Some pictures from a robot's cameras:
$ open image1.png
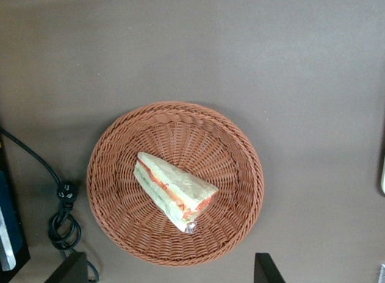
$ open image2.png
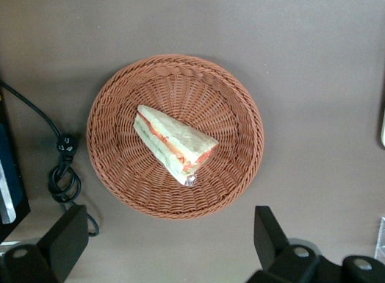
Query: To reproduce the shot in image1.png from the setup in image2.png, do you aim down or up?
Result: Up.
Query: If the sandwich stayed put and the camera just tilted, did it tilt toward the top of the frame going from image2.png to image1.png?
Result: Yes.
